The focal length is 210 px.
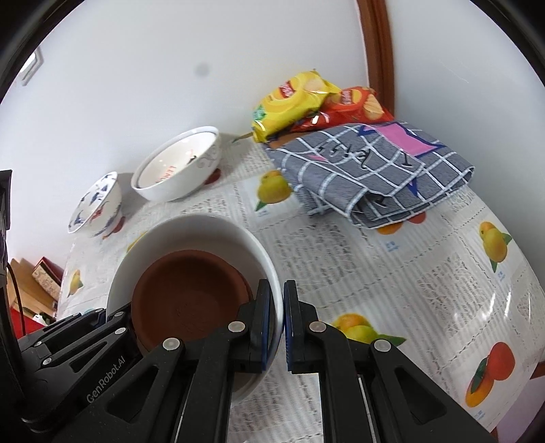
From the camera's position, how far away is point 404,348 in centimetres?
14.7

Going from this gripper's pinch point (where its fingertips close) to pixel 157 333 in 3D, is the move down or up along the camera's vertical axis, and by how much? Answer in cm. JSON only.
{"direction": "down", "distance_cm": 2.4}

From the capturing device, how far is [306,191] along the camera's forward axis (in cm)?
25.5

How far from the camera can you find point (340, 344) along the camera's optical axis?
0.066 m

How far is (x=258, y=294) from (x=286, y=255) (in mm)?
144

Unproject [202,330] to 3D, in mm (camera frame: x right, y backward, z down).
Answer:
(-45, -110, 59)

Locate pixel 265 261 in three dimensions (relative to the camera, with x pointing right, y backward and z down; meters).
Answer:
(-0.005, -0.102, 0.014)

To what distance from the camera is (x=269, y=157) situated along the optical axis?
36.7 centimetres

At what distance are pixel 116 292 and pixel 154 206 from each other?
30.0 cm

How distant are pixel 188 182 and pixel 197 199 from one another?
3.4 cm

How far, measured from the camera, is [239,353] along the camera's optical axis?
2.64 inches

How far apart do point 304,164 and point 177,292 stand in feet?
0.640

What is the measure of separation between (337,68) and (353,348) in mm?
573

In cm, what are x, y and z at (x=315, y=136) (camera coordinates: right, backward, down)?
(6.0, -29.7, -14.9)

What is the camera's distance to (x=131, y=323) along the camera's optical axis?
99 mm

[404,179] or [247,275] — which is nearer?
[247,275]

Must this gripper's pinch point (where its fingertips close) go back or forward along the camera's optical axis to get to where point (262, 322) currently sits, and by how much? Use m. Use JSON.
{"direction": "back", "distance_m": 0.050}

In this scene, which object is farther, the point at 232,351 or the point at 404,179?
the point at 404,179

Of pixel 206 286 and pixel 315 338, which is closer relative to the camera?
pixel 315 338

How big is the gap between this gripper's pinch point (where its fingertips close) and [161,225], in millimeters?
90

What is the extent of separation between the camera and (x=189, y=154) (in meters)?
0.411

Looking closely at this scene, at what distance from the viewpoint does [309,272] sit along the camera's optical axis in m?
0.220

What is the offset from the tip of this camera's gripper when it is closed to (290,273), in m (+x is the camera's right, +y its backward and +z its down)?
(0.014, -0.095, 0.008)

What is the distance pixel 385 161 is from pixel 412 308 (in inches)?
7.87

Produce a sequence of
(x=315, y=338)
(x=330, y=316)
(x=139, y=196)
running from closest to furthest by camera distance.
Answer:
1. (x=315, y=338)
2. (x=330, y=316)
3. (x=139, y=196)

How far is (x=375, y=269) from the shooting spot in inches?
8.01

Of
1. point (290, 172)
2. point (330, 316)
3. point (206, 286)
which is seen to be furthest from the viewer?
point (290, 172)
